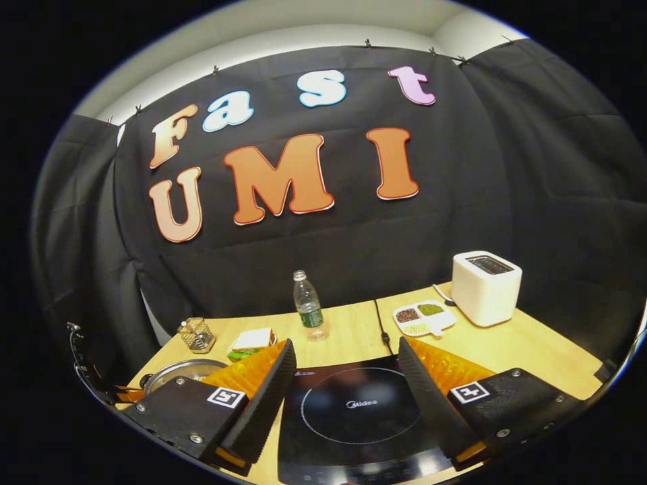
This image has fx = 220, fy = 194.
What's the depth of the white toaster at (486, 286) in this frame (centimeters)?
about 36.5 centimeters
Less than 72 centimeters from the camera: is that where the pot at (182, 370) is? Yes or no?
yes
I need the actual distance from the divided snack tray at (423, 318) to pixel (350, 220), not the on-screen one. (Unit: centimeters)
about 42.7 centimeters
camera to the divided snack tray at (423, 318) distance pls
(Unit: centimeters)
about 51.1 centimeters
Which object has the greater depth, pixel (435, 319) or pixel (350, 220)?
pixel (350, 220)
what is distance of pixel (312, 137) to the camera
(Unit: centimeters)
about 66.6 centimeters
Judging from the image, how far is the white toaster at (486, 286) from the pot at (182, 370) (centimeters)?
about 77.7 centimeters
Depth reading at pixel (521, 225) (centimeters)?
about 61.9 centimeters
